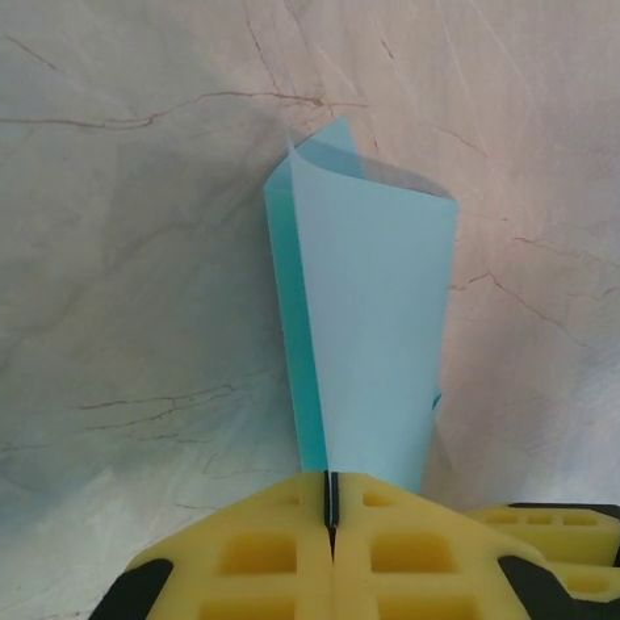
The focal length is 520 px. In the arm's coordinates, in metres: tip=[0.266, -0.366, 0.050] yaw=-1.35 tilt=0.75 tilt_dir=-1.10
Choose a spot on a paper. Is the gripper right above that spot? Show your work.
Paper: pixel (369, 344)
Going straight down, the gripper lands at: (240, 436)
Offset right in the image ≈ 0.036 m
Offset up in the image ≈ 0.014 m
Image right, in the arm's axes = (cos(yaw), sin(yaw)) = (cos(-1.35), sin(-1.35)) = (0.219, -0.976)
Image up, in the arm's axes = (-sin(yaw), cos(yaw)) = (0.976, 0.219)
Move = offset right × image right + offset up × image up = 0.036 × (0.219, -0.976) + 0.014 × (0.976, 0.219) = (0.022, -0.032) m
Goal = tip + move = (0.266, -0.366) + (0.022, -0.032) = (0.288, -0.398) m
Distance to move = √(0.022² + (-0.032)²) = 0.039 m
Lined up (within 0.02 m)? 0.039 ≥ 0.02, so no
